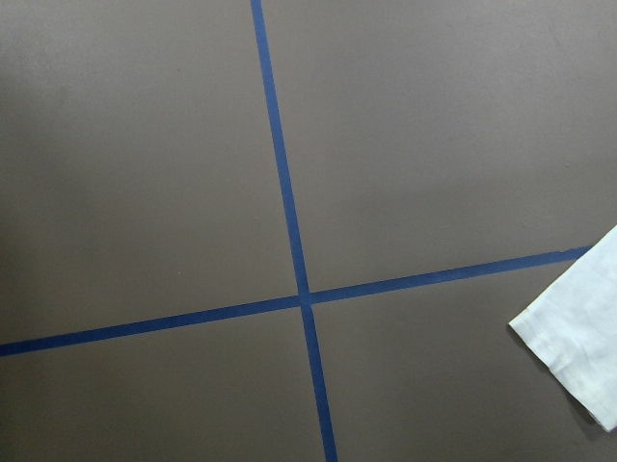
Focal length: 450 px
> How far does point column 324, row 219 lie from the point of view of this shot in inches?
15.9 inches.
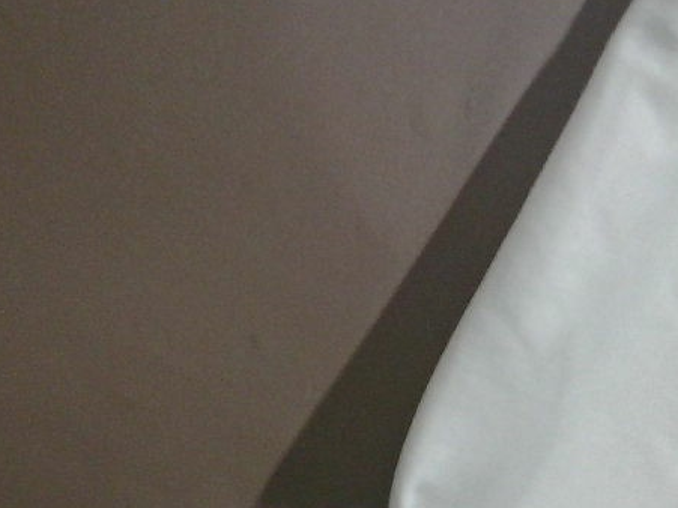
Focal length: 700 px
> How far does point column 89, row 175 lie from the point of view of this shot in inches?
6.7 inches.
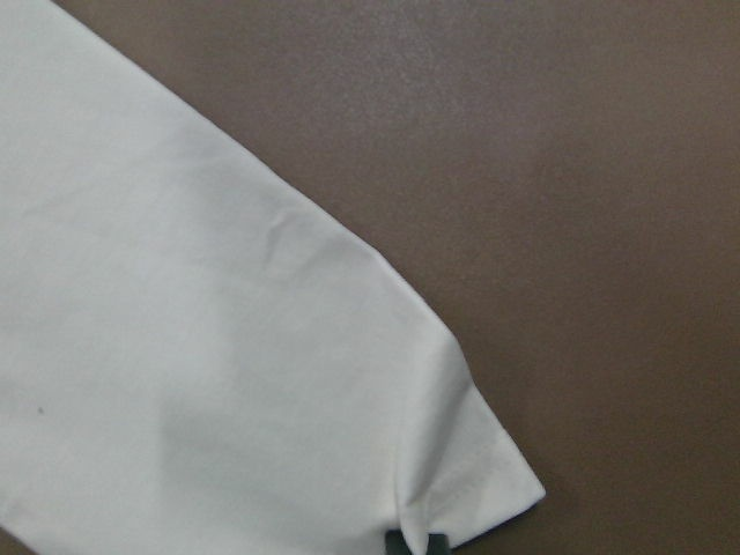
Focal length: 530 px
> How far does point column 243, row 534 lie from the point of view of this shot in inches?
6.0 inches.
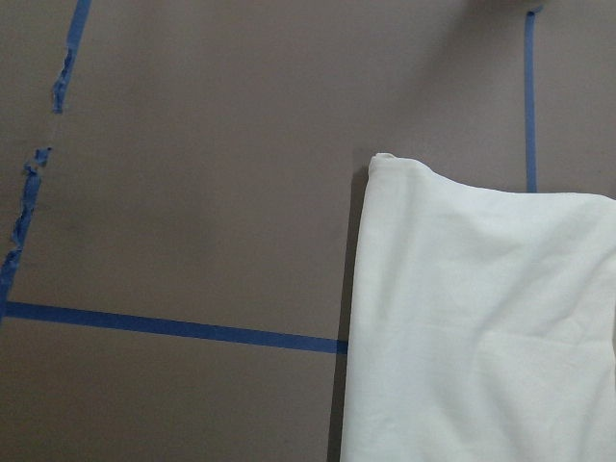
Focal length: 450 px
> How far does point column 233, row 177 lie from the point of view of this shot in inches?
13.6 inches.
